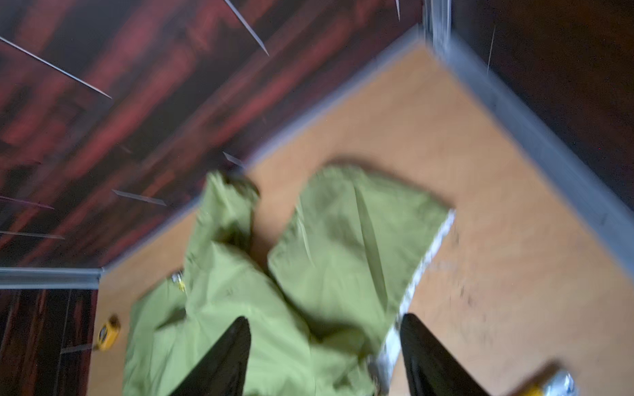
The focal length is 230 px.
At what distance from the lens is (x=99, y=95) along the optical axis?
355mm

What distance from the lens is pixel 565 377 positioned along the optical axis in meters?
0.23

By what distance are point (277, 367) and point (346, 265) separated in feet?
0.56

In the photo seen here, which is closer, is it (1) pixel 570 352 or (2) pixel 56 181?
(1) pixel 570 352

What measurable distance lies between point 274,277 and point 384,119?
0.33 m

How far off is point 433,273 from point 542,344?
0.12 meters

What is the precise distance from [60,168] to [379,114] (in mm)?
604

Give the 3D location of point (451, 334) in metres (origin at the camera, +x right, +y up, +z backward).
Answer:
(0.175, -0.166, -0.292)

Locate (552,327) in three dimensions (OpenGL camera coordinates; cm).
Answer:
(26.6, -13.6, -25.1)

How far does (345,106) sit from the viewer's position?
0.47 meters

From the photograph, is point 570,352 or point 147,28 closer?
point 570,352

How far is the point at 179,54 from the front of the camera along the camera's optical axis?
34.4cm

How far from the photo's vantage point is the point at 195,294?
440 millimetres

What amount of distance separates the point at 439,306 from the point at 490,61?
1.187 ft

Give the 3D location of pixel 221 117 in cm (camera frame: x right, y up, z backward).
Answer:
(-18.9, 15.0, -45.6)

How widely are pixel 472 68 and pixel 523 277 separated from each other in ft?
1.08

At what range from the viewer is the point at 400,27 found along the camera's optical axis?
0.42 meters

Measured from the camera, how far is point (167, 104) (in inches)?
15.75

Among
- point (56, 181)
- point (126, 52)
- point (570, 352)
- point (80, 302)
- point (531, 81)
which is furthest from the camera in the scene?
point (80, 302)

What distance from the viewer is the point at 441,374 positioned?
2.46 inches

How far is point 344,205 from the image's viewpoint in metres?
0.36

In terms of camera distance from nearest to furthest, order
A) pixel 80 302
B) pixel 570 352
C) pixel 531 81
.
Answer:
pixel 570 352, pixel 531 81, pixel 80 302

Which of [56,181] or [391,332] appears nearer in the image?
[391,332]
